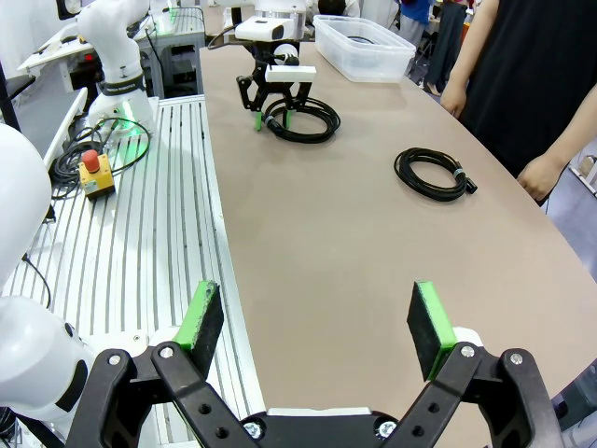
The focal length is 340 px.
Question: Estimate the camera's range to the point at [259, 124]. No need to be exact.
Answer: Seen from the camera, the point at [259, 124] lies at a depth of 0.63 m.

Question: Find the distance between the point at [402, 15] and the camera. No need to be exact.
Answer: The point at [402, 15] has a depth from the camera of 2.61 m.

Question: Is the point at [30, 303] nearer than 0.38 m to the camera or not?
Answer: Yep.

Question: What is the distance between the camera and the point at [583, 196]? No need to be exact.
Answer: From the lens, the point at [583, 196] is about 2.20 m away.

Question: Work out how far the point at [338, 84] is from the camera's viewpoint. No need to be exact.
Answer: The point at [338, 84] is at a depth of 0.81 m.

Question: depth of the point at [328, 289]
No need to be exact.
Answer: The point at [328, 289] appears at a camera distance of 0.40 m.

